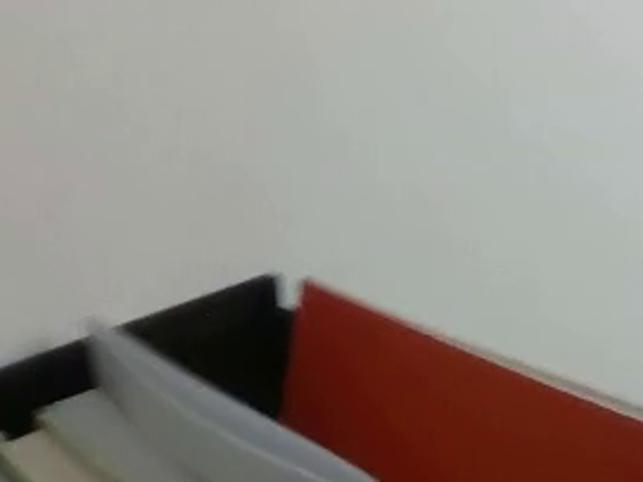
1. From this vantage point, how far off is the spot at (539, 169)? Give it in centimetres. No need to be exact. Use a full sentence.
From where the picture was taken, the spot at (539, 169) is about 67 cm away.
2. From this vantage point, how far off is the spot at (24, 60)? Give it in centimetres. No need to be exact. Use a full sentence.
From where the picture was taken, the spot at (24, 60) is about 52 cm away.
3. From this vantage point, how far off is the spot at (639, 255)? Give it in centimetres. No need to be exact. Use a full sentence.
From where the picture was taken, the spot at (639, 255) is about 72 cm away.
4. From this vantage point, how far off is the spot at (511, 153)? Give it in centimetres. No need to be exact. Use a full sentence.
From where the picture was taken, the spot at (511, 153) is about 65 cm away.
